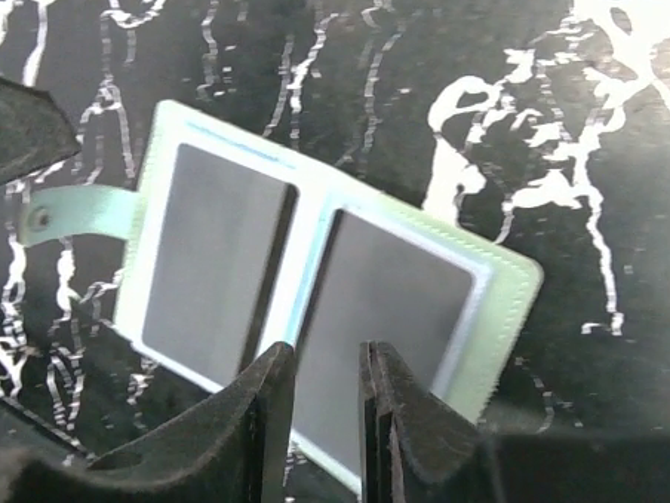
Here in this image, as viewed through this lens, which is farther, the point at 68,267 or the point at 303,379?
the point at 68,267

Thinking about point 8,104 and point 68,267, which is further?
point 68,267

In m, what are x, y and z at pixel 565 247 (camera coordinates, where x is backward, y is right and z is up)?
(-0.174, 0.070, 0.001)

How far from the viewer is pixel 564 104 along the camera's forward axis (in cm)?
16.9

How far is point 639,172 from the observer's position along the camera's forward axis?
0.534ft

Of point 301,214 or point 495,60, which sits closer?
point 495,60

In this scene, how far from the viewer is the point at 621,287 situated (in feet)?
0.55

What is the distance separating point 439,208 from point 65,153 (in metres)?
0.11

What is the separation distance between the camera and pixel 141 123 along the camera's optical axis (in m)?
0.24

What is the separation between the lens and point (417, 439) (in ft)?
0.26

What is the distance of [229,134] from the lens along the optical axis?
218 mm

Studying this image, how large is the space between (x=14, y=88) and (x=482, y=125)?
0.420 ft

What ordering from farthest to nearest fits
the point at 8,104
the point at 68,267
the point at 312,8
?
the point at 68,267 > the point at 312,8 > the point at 8,104

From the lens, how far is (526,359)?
18.4 cm

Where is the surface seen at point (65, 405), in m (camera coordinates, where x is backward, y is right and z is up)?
(-0.291, -0.134, -0.077)

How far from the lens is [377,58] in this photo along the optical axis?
0.19 metres

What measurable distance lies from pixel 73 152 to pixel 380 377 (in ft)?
0.33

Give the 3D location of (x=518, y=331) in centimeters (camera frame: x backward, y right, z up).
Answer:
(-18.4, 5.9, -2.6)

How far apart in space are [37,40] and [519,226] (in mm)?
218

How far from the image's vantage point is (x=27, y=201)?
0.28m

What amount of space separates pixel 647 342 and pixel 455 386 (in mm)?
59

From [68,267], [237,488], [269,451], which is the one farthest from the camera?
[68,267]

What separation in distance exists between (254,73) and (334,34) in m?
0.03
